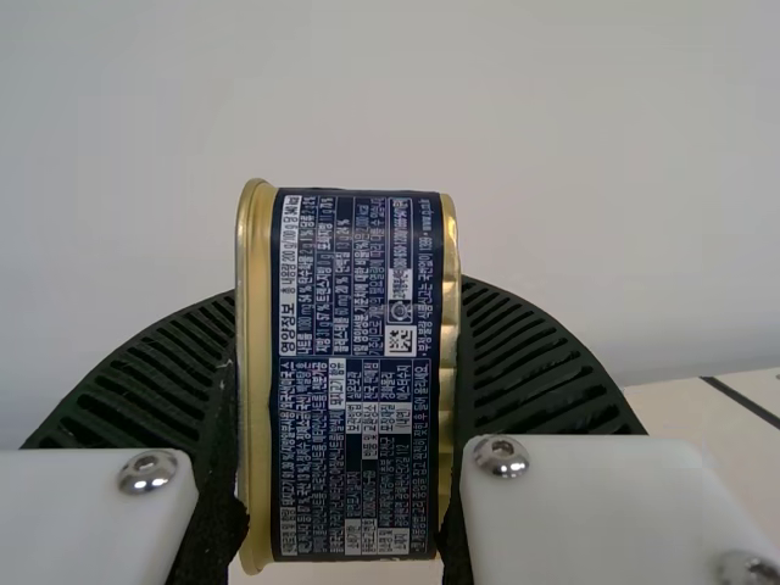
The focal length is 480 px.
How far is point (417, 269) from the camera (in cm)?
9.9
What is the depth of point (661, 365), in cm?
53.5
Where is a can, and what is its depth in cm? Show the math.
Location: (326, 384)
Edge pixels: (347, 190), (351, 559)
Span in pixels = √((351 - 347)² + (559 - 190)²) = 369 px
Real span ≈ 8.0 cm
Depth = focal length × real span / span in pixels = 480 × 8.0 / 369 = 10.4 cm
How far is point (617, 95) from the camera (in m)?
0.399
